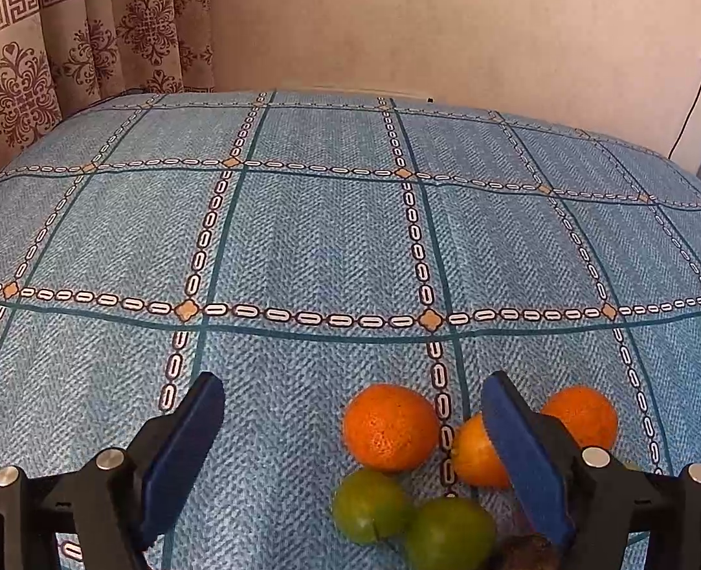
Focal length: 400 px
In this picture, how far from the camera is the surface at (213, 137) (mm)?
~306 millimeters
Camera distance of the surface at (347, 118) (mm)?
~358 millimeters
Estimate the real-world distance between the surface at (568, 378) and the surface at (366, 339). Report lengths in mm.
~117 millimeters
From the camera's point of view, is the surface at (568, 378) or the surface at (200, 405) farther away?
the surface at (568, 378)
Which of the two, the surface at (237, 421) or the surface at (180, 549), is further from the camera?
the surface at (237, 421)
